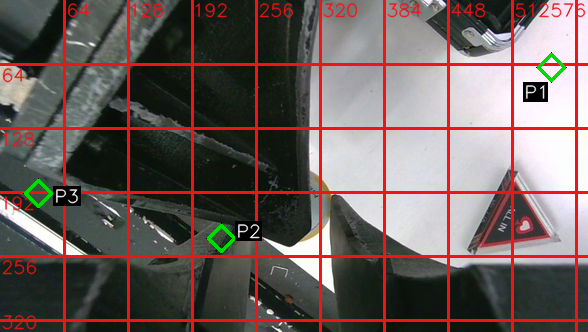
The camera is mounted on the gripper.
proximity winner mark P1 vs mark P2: mark P2
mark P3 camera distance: 0.21 m
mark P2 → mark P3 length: 0.19 m
